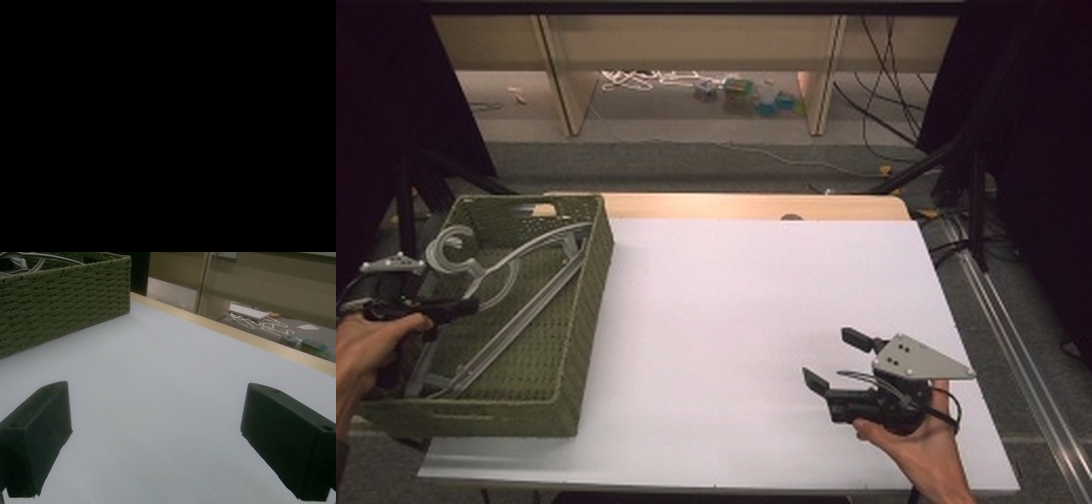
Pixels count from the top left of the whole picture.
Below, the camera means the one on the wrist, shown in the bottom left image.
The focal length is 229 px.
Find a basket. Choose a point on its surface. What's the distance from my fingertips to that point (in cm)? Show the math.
Where the fingertips would meet: at (153, 391), depth ≈ 11.2 cm
Basket: at (28, 310), depth ≈ 37.2 cm
Forward = object depth − fingertip depth = 37.2 − 11.2 = 26.0 cm
Right of the fingertips ≈ -18.3 cm
Down from the fingertips ≈ -11.7 cm
Total distance = √(forward² + right² + down²) = √(26.0² + (-18.3)² + (-11.7)²) = 33.9 cm
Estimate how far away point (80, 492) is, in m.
0.21
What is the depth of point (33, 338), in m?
0.40
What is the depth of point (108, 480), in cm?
21.8
